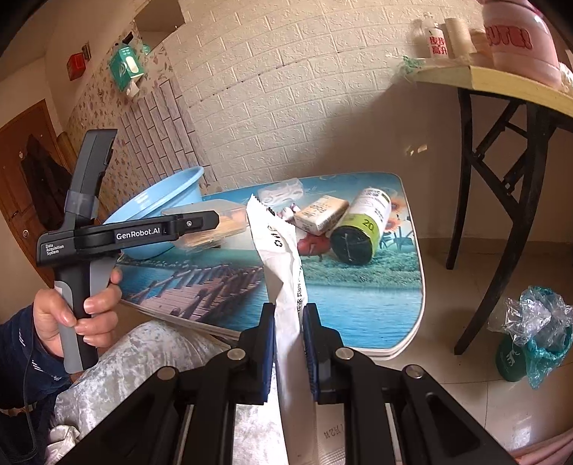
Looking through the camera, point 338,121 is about 29 in away.
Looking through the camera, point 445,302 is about 27 in away.
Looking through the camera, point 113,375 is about 8 in away.
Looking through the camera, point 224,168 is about 41 in away.
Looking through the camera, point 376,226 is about 9 in away.
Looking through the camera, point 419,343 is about 24 in away.
